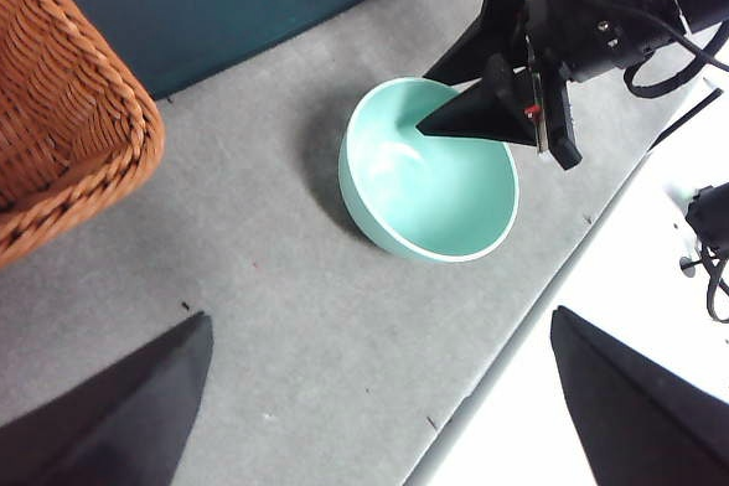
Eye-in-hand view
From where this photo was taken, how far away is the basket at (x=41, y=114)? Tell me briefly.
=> 0.284 meters, roughly.
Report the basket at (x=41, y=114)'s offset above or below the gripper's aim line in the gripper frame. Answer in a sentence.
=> That's 0.007 meters up, gripper frame.
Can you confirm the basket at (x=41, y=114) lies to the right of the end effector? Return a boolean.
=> false
